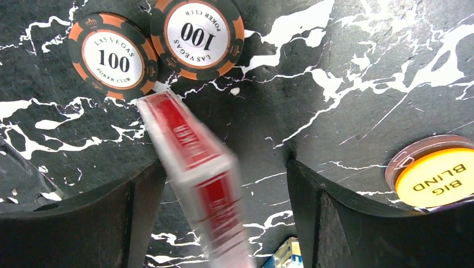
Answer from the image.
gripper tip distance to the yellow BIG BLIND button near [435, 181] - 126 millimetres
